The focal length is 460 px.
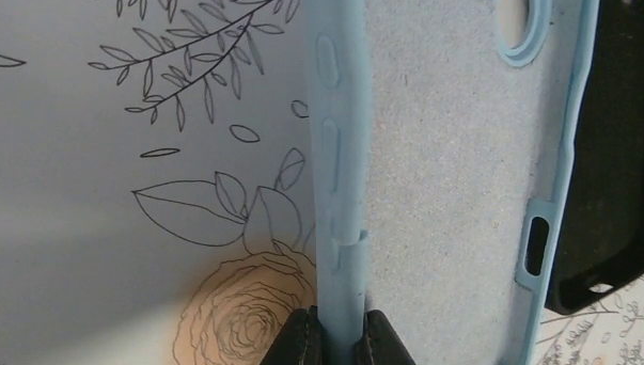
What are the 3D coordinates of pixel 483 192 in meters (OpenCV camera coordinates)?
(0.043, 0.003, 0.124)

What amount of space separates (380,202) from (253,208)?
0.030m

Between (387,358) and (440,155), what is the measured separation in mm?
55

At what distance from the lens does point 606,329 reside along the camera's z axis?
205mm

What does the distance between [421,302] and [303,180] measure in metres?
0.043

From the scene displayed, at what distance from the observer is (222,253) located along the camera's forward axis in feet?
0.348

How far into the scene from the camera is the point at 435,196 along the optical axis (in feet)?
0.367

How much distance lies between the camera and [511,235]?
0.446 feet

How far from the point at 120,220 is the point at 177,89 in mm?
29

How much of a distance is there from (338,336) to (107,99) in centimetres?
6.3

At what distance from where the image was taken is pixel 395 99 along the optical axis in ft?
0.318

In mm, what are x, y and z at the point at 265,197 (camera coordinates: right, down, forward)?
(-13, 4, 109)

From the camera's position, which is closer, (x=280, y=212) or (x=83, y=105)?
(x=83, y=105)

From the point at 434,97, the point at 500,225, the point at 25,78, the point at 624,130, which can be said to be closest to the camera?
the point at 25,78

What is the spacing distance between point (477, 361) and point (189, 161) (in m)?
0.106

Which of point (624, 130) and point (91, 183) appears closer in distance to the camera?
point (91, 183)

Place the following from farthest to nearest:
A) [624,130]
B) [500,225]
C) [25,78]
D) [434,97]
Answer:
[624,130], [500,225], [434,97], [25,78]

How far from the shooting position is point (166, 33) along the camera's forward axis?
0.093 metres

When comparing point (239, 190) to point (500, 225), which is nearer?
point (239, 190)

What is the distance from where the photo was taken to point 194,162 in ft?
0.328

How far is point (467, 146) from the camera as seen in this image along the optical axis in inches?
4.54

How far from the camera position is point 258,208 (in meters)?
0.109

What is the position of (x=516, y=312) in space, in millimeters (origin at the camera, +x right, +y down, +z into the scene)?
(62, 41, 146)
